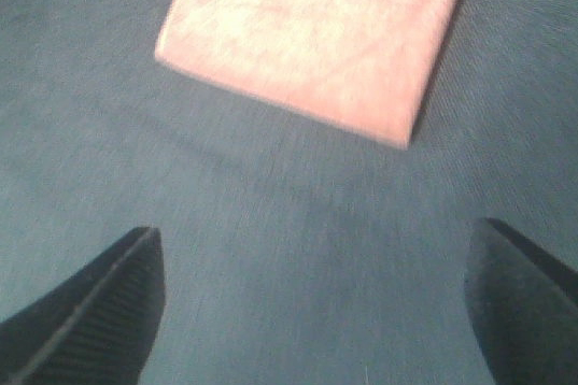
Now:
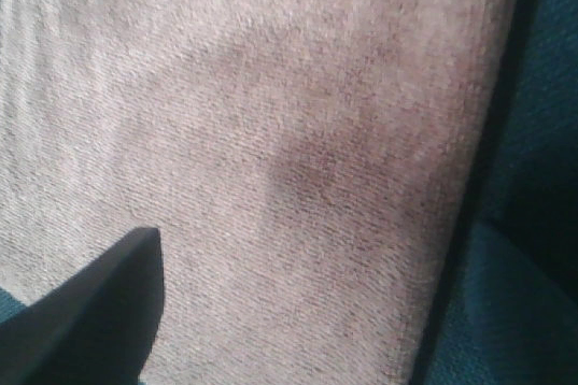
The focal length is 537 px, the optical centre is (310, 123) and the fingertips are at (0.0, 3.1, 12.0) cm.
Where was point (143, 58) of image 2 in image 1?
out of view
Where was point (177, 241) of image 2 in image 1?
[308, 20]
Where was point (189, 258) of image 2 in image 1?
[316, 28]
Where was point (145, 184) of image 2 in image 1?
out of view
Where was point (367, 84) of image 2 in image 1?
out of view
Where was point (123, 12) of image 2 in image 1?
out of view
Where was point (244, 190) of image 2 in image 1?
out of view
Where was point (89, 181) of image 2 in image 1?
out of view
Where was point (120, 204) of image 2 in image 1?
[273, 5]
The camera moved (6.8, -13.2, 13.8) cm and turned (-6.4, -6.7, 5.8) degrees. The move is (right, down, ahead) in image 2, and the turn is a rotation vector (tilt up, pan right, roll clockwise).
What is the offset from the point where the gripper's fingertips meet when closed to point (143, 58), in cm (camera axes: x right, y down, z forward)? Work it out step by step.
Same point in image 1: out of view, so can't triangulate
Depth ≈ 16.3 cm
Right of the camera = (x − centre x) × depth / focal length = (143 − 310) × 16.3 / 537 = -5.1 cm
Down from the camera = (y − centre y) × depth / focal length = (58 − 123) × 16.3 / 537 = -2.0 cm
From the fingertips = (right, down, depth) − fingertips = (-5.1, -2.0, 16.3) − (0.0, 3.1, 12.0) = (-5.1, -5.1, 4.3) cm
Between the fingers? no
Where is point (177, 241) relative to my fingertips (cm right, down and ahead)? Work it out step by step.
Same point in image 1: (308, 20)
Lens distortion: small
Without the rotation = (308, 20) rotated by (6.4, 6.7, -5.8) degrees = (358, -47)
Disparity in y = -47 − 241 = -288 px
Pixels from centre = -47 − 123 = -170 px
Depth = (focal length × move down − pixels from centre × move ahead) / disparity = (537 × (-13.2) − (-170) × 13.8) / (-288) = (-7088.4 − (-2346)) / (-288) = -4742.4 / (-288) = 16.5 cm
Right of the camera = (x − centre x) × depth / focal length = (177 − 310) × 16.5 / 537 = -4.1 cm
Down from the camera = (y − centre y) × depth / focal length = (241 − 123) × 16.5 / 537 = 3.6 cm
From the fingertips = (right, down, depth) − fingertips = (-4.1, 3.6, 16.5) − (0.0, 3.1, 12.0) = (-4.1, 0.5, 4.5) cm
Between the fingers? no
